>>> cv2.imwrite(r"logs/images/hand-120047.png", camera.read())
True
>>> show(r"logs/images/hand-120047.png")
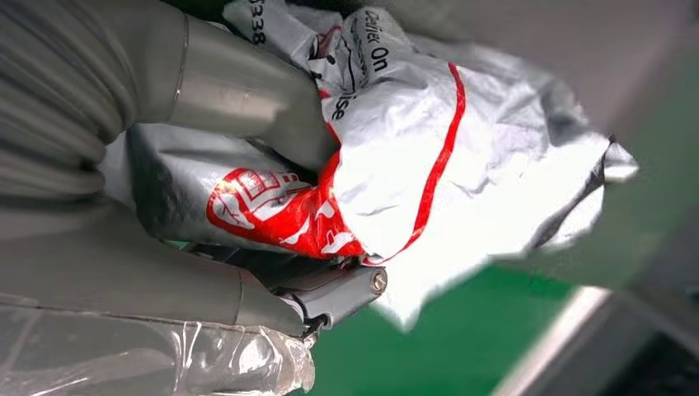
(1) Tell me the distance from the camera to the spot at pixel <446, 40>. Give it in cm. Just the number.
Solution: 21.3
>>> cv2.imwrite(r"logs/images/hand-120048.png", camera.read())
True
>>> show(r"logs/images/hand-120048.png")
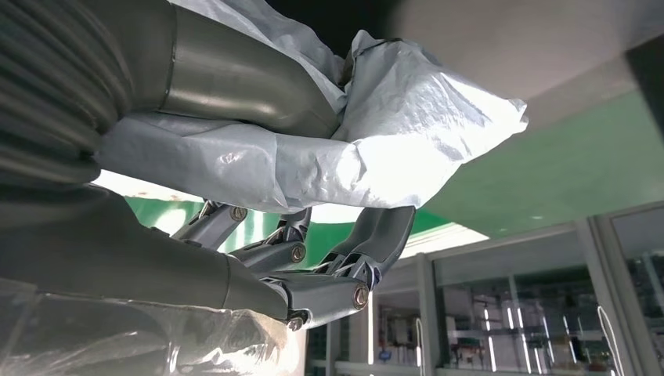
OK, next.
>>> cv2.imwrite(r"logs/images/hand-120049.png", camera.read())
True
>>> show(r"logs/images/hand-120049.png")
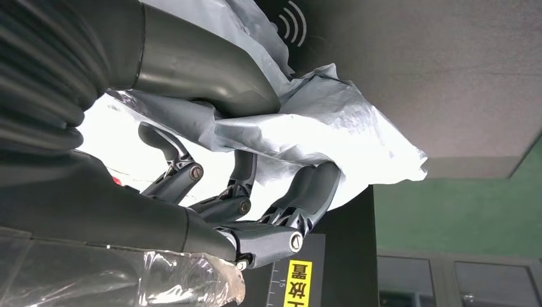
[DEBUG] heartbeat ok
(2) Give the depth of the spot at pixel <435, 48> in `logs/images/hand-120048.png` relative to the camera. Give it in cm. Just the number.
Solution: 21.5
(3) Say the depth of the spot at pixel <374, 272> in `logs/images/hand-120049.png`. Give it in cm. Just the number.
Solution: 23.9
